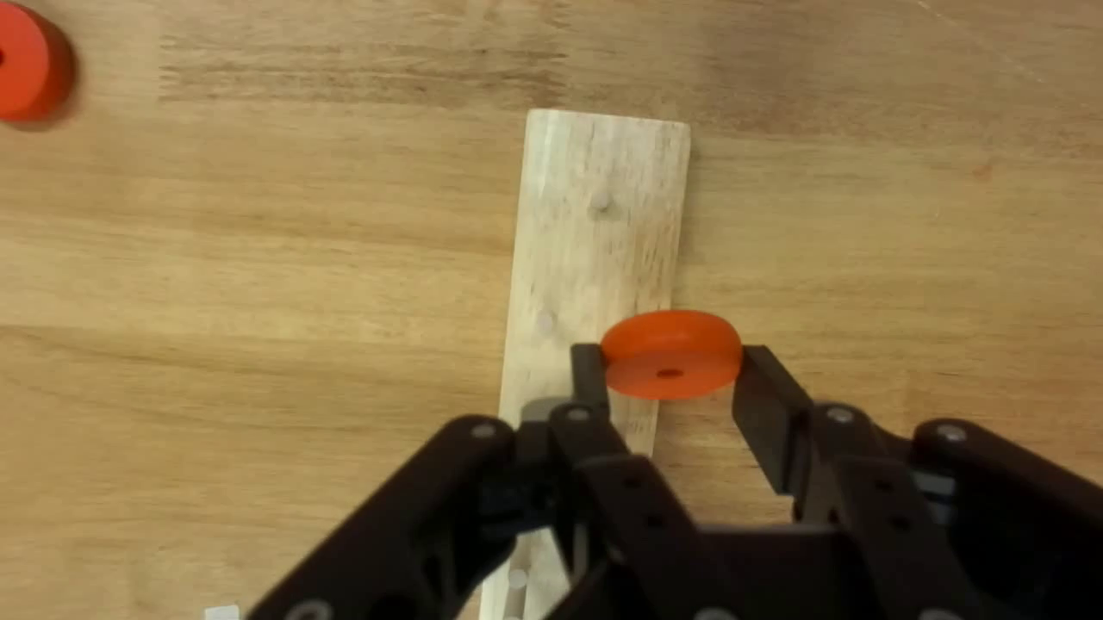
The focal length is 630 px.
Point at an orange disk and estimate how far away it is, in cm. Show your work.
Pixel: (673, 335)
Edge pixels: (601, 355), (743, 355)
Apparent span = 743 − 601 = 142 px
Actual span ≈ 3.6 cm
Distance = focal length × actual span / apparent span = 630 × 3.6 / 142 = 16.0 cm
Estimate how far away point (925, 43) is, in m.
0.213
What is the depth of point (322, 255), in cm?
21.9
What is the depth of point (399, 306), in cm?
22.1
